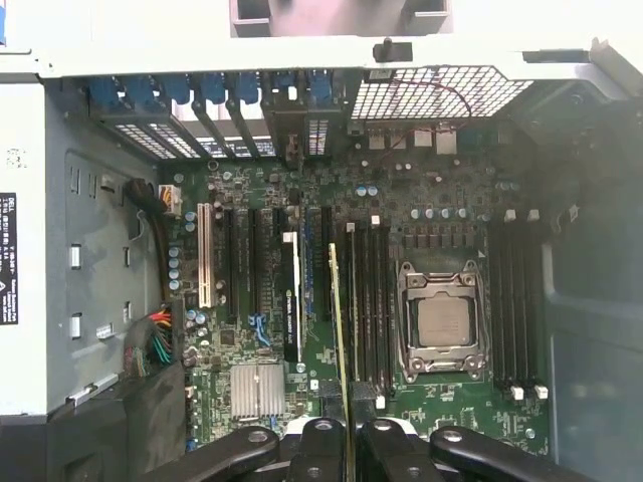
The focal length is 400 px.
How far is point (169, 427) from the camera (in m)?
0.276
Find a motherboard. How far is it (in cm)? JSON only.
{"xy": [409, 216], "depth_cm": 34.5}
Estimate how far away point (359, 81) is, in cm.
23.3
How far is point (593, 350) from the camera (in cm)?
28.8
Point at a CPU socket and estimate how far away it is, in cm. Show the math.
Location: (443, 330)
Edge pixels: (440, 273), (443, 370)
Size in pixels = √((443 − 440)² + (370 − 273)²) = 97 px
Physical size ≈ 8.2 cm
Depth = focal length × physical size ÷ size in pixels = 400 × 8.2 ÷ 97 = 33.8 cm
